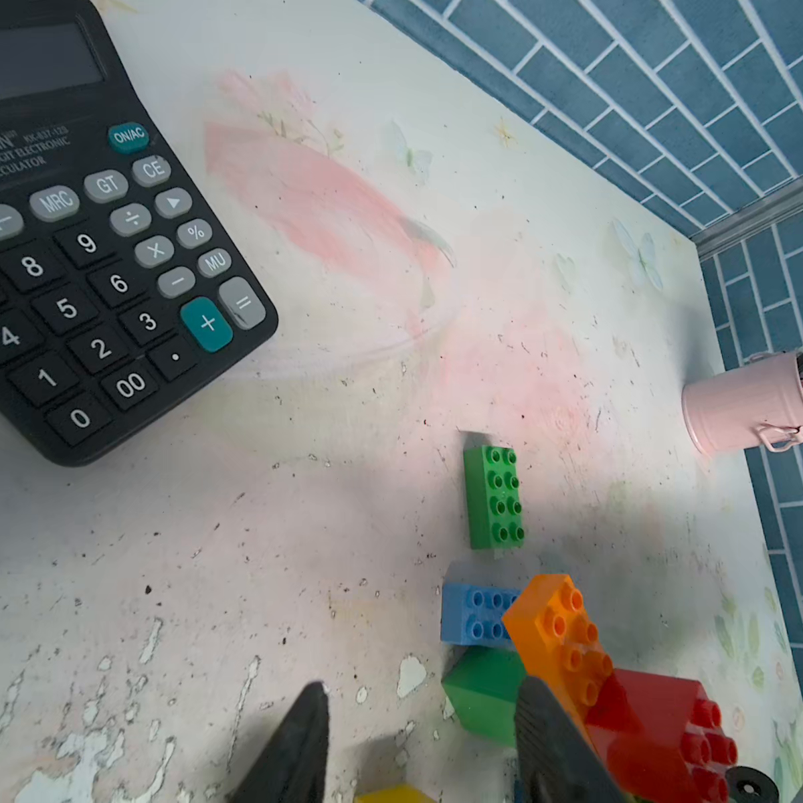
Could you tell me whether the green oblong brick at <492, 496> would fit into a gap 0.9in wide? Reply YES or NO. NO
The green oblong brick at <492, 496> — depth (inches)? Approximately 11.7in.
Give me the range from the camera to the light blue oblong brick at <473, 615>. [inches] Around 10.5in.
